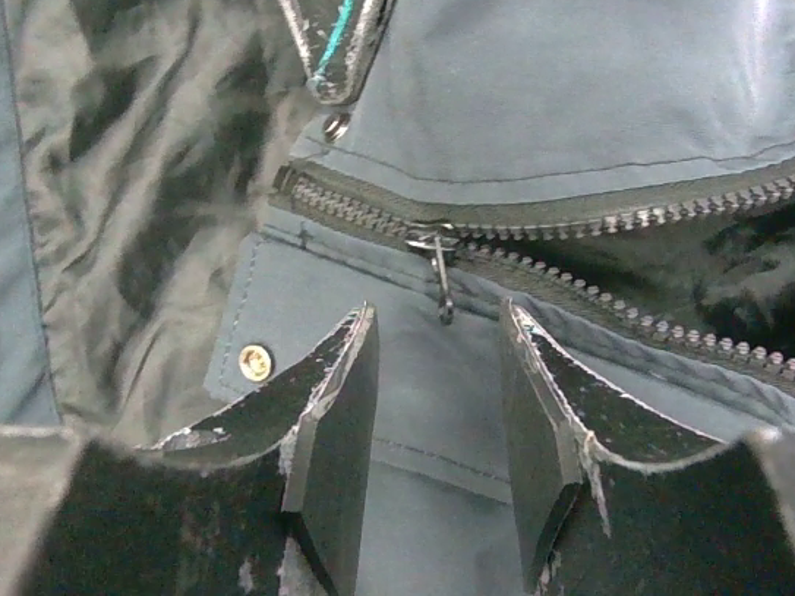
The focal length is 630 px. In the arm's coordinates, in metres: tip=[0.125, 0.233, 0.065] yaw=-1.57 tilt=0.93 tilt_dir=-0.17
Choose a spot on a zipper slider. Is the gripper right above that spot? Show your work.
Zipper slider: at (431, 246)
Where the gripper would land: (412, 306)
Offset right in the image ≈ 0.003 m
Offset up in the image ≈ 0.018 m
Image right, in the arm's axes = (cos(yaw), sin(yaw)) = (cos(-1.57), sin(-1.57)) = (0.001, -1.000)
Image up, in the arm's axes = (-sin(yaw), cos(yaw)) = (1.000, 0.001)
Move = offset right × image right + offset up × image up = 0.003 × (0.001, -1.000) + 0.018 × (1.000, 0.001) = (0.018, -0.003) m
New position = tip + move = (0.125, 0.233) + (0.018, -0.003) = (0.143, 0.230) m
Distance to move = √(0.018² + (-0.003)²) = 0.018 m
Lined up (within 0.02 m)? 0.018 < 0.02, so yes
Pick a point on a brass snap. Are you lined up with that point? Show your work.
Brass snap: at (255, 362)
Where the gripper would land: (412, 306)
Offset right in the image ≈ -0.045 m
Offset up in the image ≈ -0.015 m
Image right, in the arm's axes = (cos(yaw), sin(yaw)) = (cos(-1.57), sin(-1.57)) = (0.001, -1.000)
Image up, in the arm's axes = (-sin(yaw), cos(yaw)) = (1.000, 0.001)
Move = offset right × image right + offset up × image up = -0.045 × (0.001, -1.000) + (-0.015) × (1.000, 0.001) = (-0.015, 0.045) m
New position = tip + move = (0.125, 0.233) + (-0.015, 0.045) = (0.110, 0.278) m
Distance to move = √((-0.015)² + 0.045²) = 0.047 m
Lined up (within 0.02 m)? 0.047 ≥ 0.02, so no
